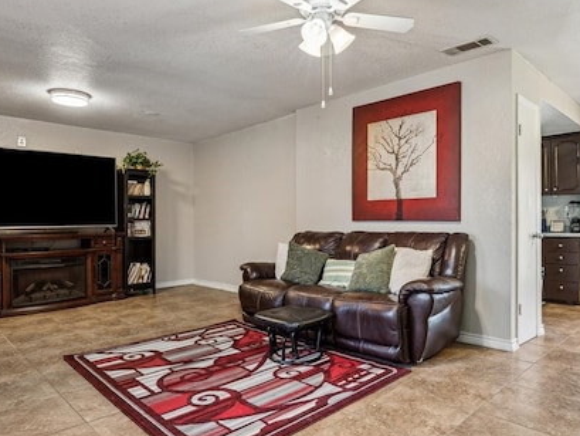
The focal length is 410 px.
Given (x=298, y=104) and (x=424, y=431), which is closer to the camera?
(x=424, y=431)

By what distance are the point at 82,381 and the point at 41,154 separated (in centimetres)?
368

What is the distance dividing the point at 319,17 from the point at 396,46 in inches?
42.9

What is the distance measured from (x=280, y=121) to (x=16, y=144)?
351cm

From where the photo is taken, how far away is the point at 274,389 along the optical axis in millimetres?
2537

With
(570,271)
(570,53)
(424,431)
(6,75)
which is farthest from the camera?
(570,271)

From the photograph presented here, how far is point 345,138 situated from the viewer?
461 cm

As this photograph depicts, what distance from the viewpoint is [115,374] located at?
291 centimetres

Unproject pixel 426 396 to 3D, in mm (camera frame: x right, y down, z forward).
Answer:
(843, 1101, 2370)

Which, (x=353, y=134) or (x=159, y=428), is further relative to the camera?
(x=353, y=134)

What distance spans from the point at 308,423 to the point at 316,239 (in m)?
2.61

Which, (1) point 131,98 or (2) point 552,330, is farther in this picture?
(1) point 131,98

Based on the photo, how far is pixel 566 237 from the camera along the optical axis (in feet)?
16.3

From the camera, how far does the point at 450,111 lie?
3.67 metres

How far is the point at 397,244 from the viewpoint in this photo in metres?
3.77

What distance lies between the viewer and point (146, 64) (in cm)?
381

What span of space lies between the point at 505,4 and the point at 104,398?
3.54 meters

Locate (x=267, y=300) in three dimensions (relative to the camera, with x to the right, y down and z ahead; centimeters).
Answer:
(-20, 78, 380)

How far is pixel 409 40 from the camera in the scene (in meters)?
3.16

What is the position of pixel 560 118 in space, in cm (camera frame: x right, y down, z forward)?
(312, -114, 450)

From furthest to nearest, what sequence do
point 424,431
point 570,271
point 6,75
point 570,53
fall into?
point 570,271, point 6,75, point 570,53, point 424,431

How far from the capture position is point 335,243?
14.4 ft

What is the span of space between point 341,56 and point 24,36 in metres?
2.42
